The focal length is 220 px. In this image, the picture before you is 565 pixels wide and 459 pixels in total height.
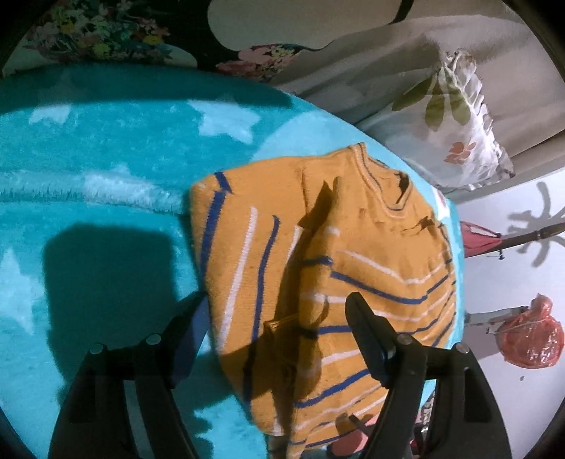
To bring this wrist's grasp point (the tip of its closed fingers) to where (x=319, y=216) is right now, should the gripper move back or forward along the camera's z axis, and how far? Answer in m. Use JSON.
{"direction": "forward", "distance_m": 0.037}

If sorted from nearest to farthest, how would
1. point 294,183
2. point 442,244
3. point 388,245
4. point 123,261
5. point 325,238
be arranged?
point 123,261 < point 325,238 < point 294,183 < point 388,245 < point 442,244

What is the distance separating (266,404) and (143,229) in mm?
127

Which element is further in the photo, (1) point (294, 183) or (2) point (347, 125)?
(2) point (347, 125)

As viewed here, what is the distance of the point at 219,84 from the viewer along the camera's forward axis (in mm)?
147

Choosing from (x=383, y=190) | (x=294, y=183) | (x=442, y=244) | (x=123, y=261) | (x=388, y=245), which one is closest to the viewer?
(x=123, y=261)

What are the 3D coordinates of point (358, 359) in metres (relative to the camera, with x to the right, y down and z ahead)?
(0.059, 0.091, 0.135)

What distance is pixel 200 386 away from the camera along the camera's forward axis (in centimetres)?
10.3

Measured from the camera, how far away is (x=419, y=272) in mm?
211

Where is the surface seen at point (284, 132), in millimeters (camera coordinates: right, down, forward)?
(5, -94, 180)

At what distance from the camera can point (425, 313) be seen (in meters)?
0.202

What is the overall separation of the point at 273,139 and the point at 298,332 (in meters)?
0.148

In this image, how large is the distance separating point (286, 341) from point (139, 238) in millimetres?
103

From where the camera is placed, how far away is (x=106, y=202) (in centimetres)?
9.2

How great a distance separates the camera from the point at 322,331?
0.403 feet

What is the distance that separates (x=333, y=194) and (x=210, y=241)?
10.0cm

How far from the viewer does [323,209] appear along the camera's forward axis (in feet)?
0.560

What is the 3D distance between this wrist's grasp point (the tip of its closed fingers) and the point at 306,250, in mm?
33

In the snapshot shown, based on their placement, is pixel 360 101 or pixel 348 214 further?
pixel 360 101

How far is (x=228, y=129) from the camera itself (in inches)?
5.84

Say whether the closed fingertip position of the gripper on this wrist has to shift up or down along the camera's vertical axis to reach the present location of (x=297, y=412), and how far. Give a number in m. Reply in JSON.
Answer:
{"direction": "down", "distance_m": 0.065}

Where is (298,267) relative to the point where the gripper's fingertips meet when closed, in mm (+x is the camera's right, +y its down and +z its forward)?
(12, -15, 7)

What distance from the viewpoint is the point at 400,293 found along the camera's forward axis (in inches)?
6.40

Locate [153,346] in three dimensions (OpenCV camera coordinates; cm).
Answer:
(-4.7, 4.1, 6.4)

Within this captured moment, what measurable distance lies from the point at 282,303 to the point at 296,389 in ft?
0.174

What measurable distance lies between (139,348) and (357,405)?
0.161 metres

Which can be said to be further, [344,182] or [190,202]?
[344,182]
